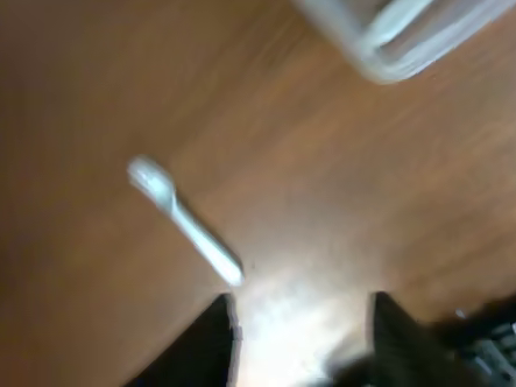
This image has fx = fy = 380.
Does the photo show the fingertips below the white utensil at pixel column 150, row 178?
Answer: Yes.
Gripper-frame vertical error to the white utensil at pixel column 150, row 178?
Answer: Shift 9.7 centimetres down.
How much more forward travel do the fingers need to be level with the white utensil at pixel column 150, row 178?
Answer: The white utensil at pixel column 150, row 178: 27.1 centimetres.
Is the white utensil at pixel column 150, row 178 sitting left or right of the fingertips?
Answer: From what I can see, left.
